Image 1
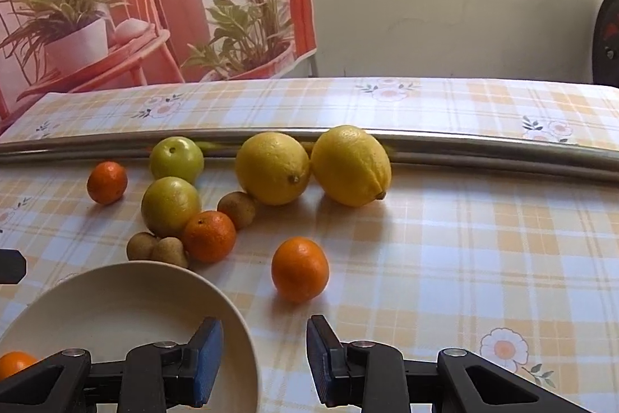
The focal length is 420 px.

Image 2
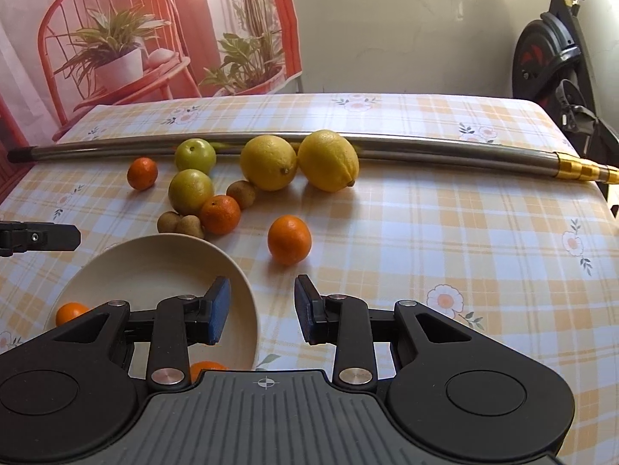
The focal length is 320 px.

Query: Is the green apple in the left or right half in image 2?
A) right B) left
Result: B) left
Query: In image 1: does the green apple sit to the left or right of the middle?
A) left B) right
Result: A) left
